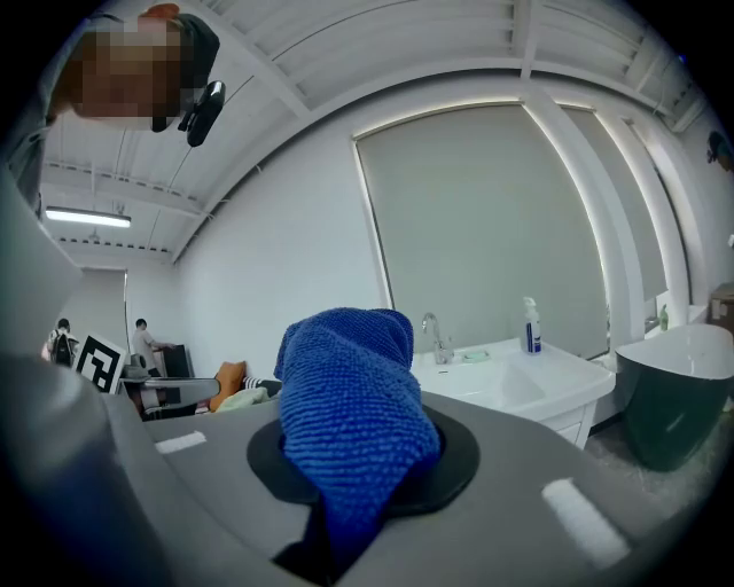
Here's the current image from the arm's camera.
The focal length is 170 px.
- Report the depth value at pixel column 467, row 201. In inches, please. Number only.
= 35.8
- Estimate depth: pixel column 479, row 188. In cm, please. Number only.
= 87.4
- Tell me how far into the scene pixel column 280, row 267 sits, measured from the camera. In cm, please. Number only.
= 123.6
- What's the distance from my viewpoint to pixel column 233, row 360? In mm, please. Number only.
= 1500
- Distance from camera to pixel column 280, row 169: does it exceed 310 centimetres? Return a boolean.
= false
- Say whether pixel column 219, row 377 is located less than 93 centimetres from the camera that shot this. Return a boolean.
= false
